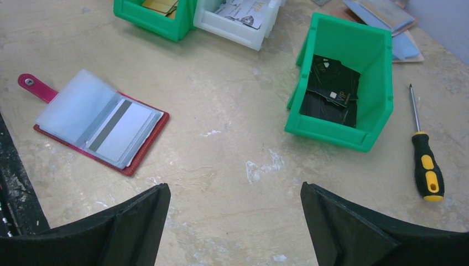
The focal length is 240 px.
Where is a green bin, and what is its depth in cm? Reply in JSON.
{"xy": [349, 41], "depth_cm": 37.3}
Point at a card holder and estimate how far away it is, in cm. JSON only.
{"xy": [28, 81], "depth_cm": 33.1}
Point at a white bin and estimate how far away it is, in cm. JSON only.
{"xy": [248, 36], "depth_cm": 38.5}
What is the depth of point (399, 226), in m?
0.074
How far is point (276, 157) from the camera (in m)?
0.346
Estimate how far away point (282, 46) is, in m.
0.430
